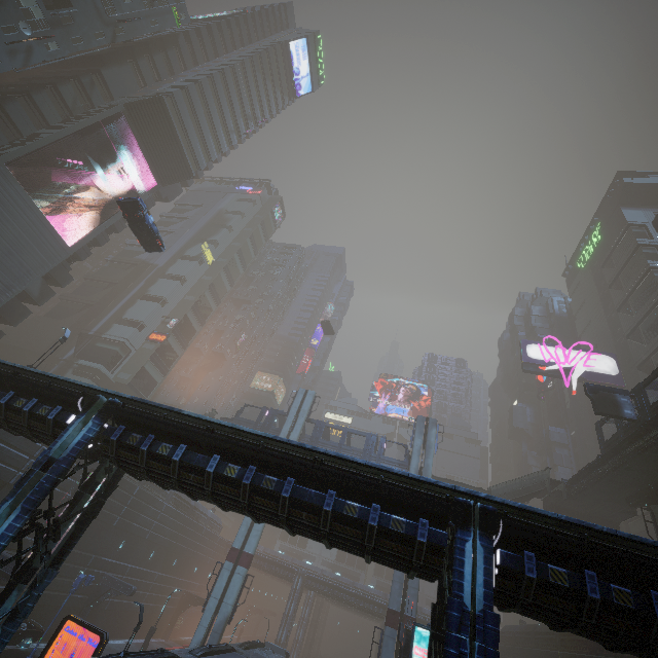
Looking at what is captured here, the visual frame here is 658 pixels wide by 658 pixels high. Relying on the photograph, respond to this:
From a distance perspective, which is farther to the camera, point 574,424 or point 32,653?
point 574,424

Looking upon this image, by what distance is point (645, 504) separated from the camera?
25.8m

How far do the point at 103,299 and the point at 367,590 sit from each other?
70.3 metres

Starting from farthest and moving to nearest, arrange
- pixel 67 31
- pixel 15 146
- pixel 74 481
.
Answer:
pixel 67 31, pixel 15 146, pixel 74 481

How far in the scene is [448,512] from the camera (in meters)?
9.07

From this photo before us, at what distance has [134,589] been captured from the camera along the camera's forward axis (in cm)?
2945

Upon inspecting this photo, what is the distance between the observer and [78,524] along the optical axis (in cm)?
1238

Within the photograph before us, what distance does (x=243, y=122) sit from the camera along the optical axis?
172 ft

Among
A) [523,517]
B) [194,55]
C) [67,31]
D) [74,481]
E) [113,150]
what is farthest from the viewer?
[113,150]

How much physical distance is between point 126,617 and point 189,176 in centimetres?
5149

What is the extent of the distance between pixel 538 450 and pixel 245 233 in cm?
7806

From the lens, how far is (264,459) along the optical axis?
34.7 ft

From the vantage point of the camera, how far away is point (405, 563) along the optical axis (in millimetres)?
9188

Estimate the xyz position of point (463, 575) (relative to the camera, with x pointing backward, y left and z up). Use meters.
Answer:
(-8.28, -3.38, -6.20)

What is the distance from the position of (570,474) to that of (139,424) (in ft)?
237

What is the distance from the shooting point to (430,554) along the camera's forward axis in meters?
8.87

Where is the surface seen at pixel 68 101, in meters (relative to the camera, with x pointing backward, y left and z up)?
(-33.88, 26.84, 23.45)

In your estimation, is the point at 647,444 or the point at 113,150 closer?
the point at 647,444

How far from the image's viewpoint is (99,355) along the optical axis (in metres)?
50.7

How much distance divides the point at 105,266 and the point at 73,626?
5976 cm

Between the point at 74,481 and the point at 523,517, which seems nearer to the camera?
the point at 523,517

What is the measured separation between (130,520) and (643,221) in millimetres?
85125

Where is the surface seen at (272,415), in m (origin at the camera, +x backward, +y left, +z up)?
(-39.09, 6.66, -10.32)
